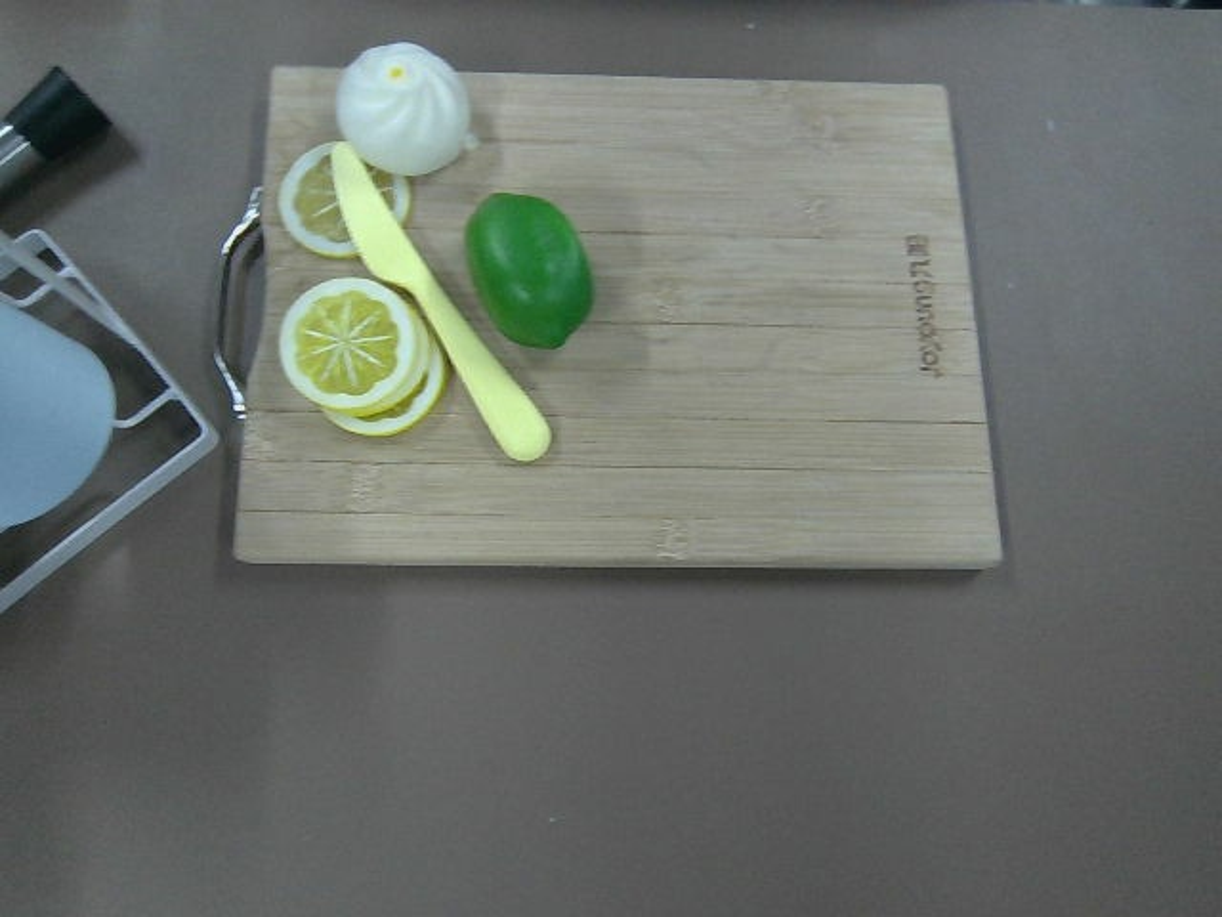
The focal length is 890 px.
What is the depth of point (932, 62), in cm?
46.2
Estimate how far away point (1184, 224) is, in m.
0.448
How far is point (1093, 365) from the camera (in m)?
0.428
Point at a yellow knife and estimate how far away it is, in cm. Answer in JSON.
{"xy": [440, 316], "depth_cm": 39.5}
